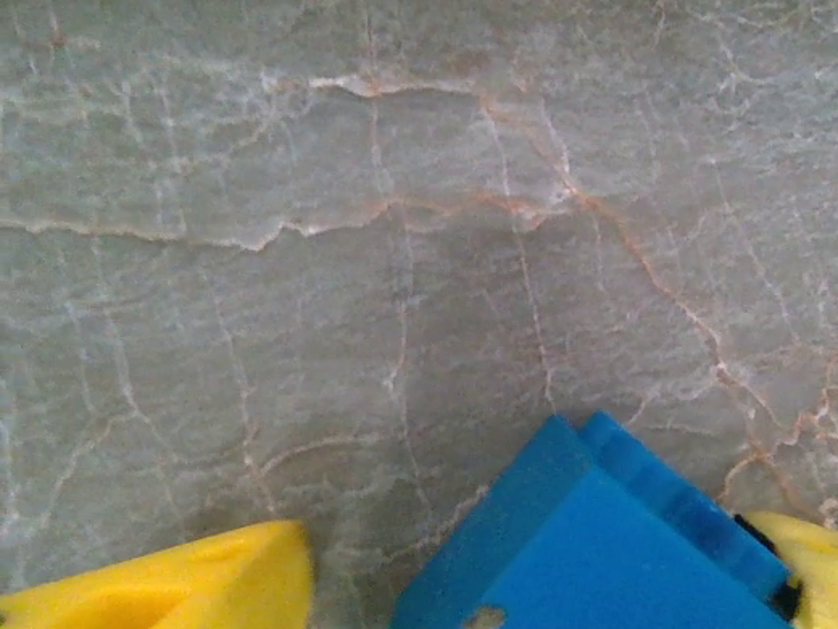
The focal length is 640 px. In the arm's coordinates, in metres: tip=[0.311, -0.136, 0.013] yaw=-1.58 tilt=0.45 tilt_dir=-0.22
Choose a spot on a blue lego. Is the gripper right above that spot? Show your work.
Blue lego: pixel (597, 568)
Spot straight below the gripper: (515, 547)
Offset right in the picture ≈ 0.006 m
Offset up in the picture ≈ 0.007 m, after correcting for the viewing angle (in raw pixels, the point is below the landing spot)
Picture right, in the arm's axes = (cos(yaw), sin(yaw)) = (cos(-1.58), sin(-1.58)) = (-0.009, -1.000)
Picture up, in the arm's axes = (-sin(yaw), cos(yaw)) = (1.000, -0.009)
Move = offset right * picture right + offset up * picture up = 0.006 * (-0.009, -1.000) + 0.007 * (1.000, -0.009) = (0.007, -0.006) m
New position = tip + move = (0.311, -0.136) + (0.007, -0.006) = (0.318, -0.142) m
Length of the move = sqrt(0.007^2 + (-0.006)^2) = 0.009 m
Lined up (within 0.02 m)? 0.009 < 0.02, so yes
